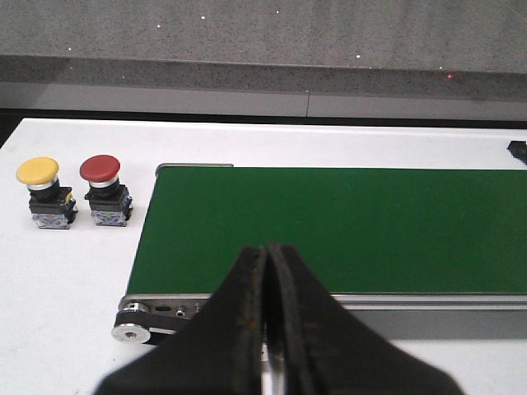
Seen through the back of a slide of this image, which side holds the yellow cap seen at (37, 170), left or right? -> right
Is the strip of image to the left of the yellow cap seen at (37, 170) narrower than the strip to its right? -> yes
